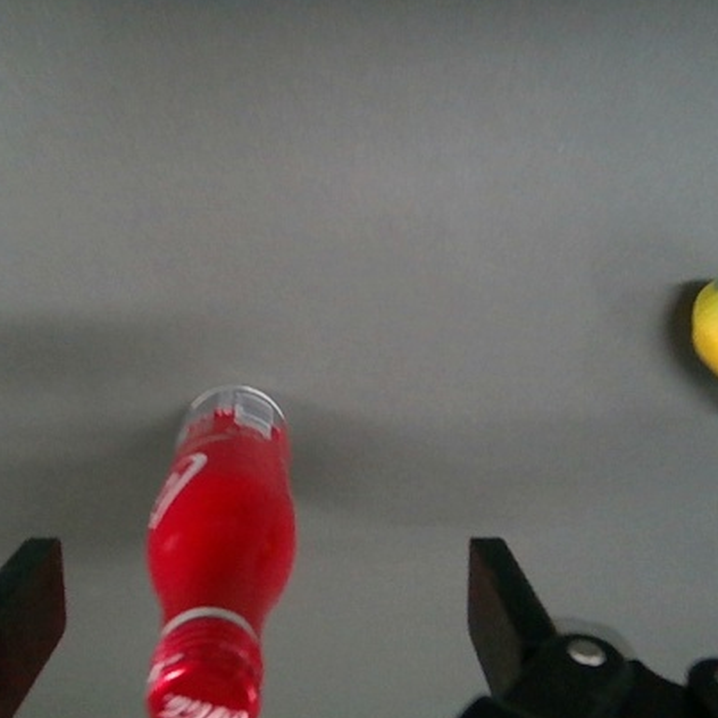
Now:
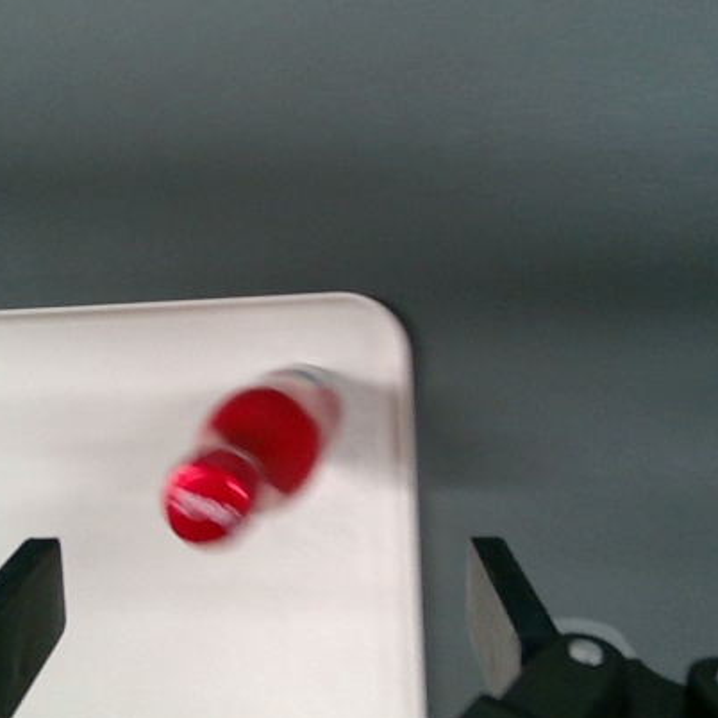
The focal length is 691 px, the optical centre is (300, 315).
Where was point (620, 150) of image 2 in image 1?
out of view
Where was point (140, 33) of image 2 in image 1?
out of view
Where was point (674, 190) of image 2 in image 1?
out of view
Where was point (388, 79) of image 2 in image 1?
out of view
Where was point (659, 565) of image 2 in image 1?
[34, 285]
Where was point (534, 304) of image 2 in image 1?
out of view
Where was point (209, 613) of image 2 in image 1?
out of view
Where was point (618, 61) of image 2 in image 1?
out of view
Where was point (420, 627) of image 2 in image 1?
out of view
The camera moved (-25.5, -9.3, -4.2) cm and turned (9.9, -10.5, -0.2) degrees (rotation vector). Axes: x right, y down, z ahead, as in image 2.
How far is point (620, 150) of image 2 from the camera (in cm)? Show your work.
In image 1: out of view, so can't triangulate
Depth ~ 36.8 cm
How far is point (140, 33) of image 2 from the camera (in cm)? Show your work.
In image 1: out of view, so can't triangulate
Depth ~ 39.8 cm
